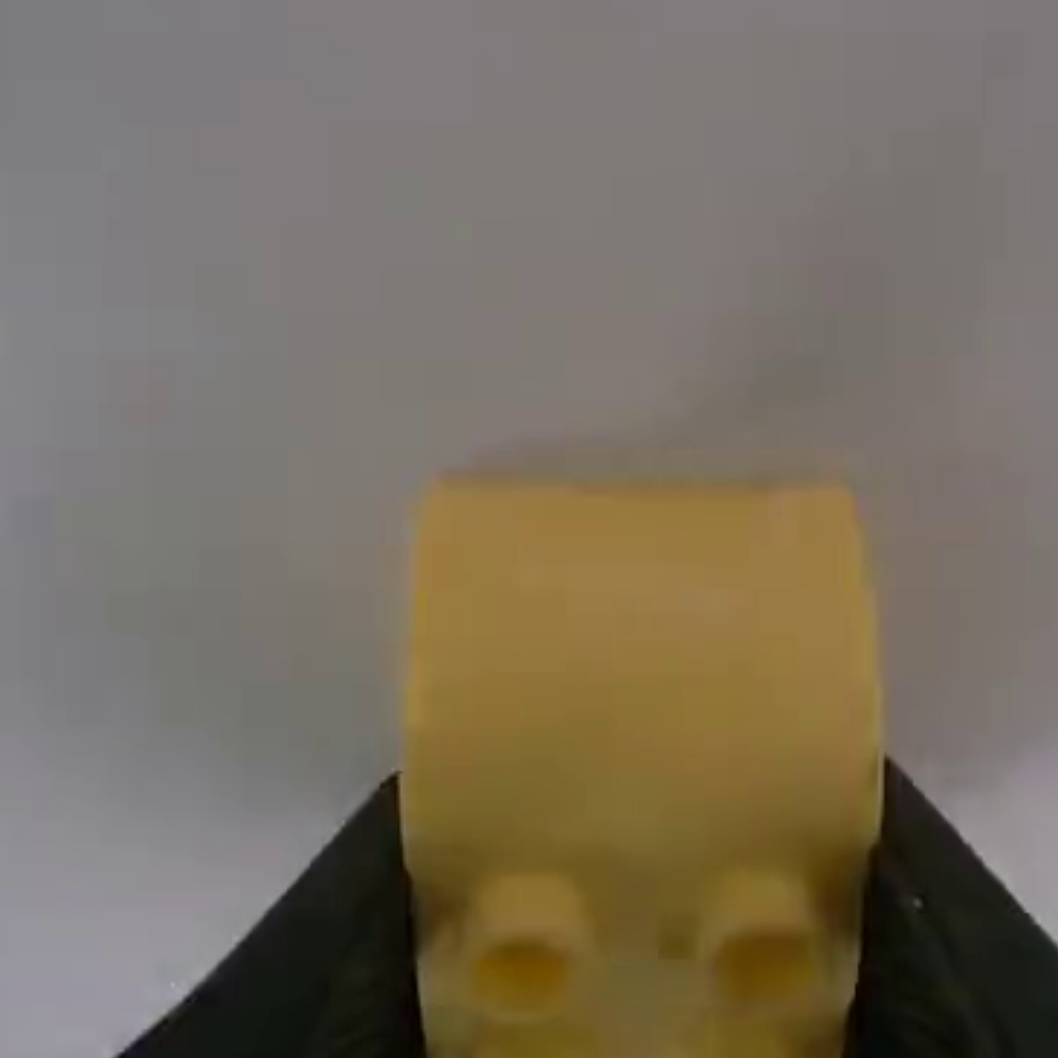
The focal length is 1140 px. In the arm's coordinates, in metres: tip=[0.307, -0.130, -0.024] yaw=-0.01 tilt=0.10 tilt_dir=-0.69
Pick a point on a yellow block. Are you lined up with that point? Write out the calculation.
Yellow block: pixel (642, 679)
Going straight down, the gripper lands at: (642, 824)
Error right in the image ~ 0.000 m
Error up in the image ~ 0.025 m
Image right, in the arm's axes = (cos(yaw), sin(yaw)) = (cos(-0.01), sin(-0.01)) = (1.000, -0.010)
Image up, in the arm's axes = (-sin(yaw), cos(yaw)) = (0.010, 1.000)
Move = error right * image right + error up * image up = 0.000 * (1.000, -0.010) + 0.025 * (0.010, 1.000) = (0.000, 0.025) m
New position = tip + move = (0.307, -0.130) + (0.000, 0.025) = (0.307, -0.105) m
Length of the move = sqrt(0.000**2 + 0.025**2) = 0.025 m
Lined up (within 0.02 m)? 0.025 >= 0.02, so no
